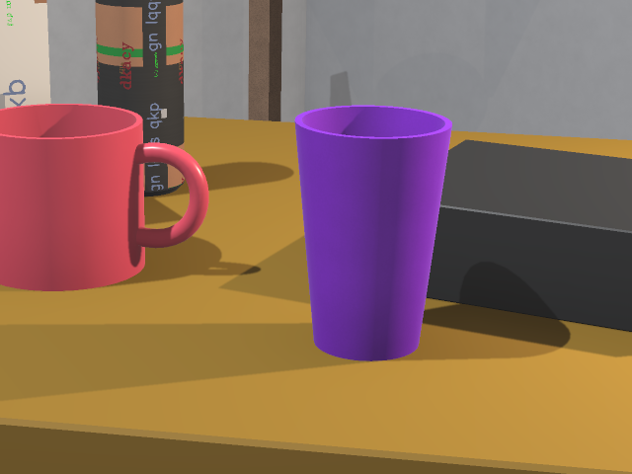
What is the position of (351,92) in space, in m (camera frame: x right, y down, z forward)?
(0.112, -0.462, 4.376)

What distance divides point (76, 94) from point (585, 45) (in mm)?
1436

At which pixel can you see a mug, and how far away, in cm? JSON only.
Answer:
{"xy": [82, 197], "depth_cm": 66.8}

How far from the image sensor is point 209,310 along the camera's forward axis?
656mm

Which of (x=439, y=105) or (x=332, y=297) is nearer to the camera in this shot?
(x=332, y=297)

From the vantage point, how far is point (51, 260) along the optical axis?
67.3 cm

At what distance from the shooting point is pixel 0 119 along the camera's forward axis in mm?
717

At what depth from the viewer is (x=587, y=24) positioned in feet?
11.986

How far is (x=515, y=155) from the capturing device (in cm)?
76.4

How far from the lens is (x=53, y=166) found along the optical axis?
0.660 metres

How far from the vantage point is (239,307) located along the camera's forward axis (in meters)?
0.661

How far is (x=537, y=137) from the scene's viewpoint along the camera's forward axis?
1029mm

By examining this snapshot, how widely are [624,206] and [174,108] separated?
30.0 cm

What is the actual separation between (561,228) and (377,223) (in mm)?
111

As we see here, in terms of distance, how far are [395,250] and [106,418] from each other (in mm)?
140

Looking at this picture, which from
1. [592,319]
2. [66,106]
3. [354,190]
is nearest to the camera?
[354,190]

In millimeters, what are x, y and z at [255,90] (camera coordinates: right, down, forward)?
(-154, -371, 3470)

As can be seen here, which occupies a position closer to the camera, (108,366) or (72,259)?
(108,366)
